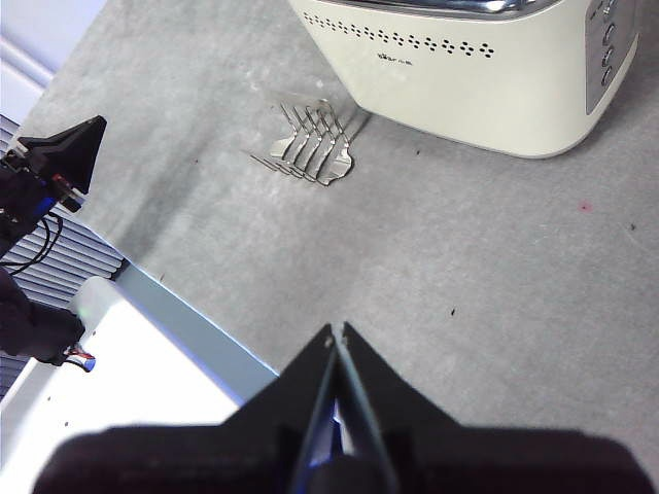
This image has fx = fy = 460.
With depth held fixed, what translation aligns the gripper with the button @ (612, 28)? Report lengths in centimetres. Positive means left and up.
(-17.8, 9.5)
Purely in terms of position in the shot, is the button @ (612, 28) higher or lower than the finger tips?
higher
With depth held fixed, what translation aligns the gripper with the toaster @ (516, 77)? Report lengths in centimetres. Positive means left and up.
(-11.6, 6.4)
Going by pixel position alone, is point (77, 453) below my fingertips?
yes
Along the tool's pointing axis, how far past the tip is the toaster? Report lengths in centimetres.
22.0
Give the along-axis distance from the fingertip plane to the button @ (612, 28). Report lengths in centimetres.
22.8
